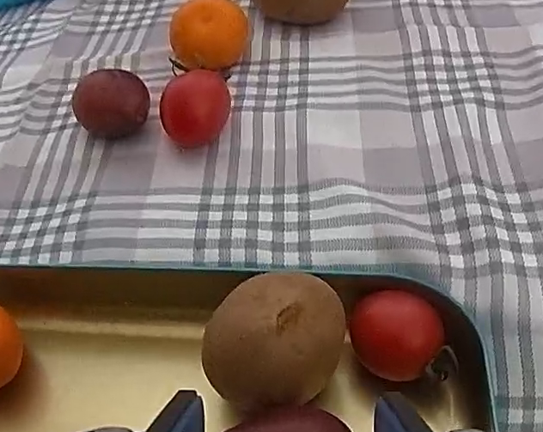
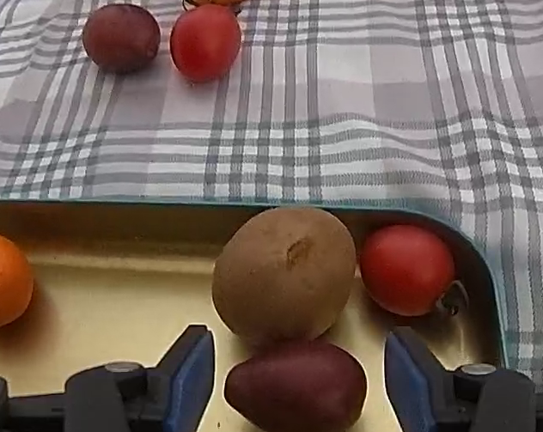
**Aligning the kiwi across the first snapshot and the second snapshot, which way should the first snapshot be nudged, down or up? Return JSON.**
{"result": "up"}

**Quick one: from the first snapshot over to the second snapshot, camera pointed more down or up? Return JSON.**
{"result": "down"}

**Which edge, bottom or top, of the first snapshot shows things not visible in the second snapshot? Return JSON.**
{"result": "top"}

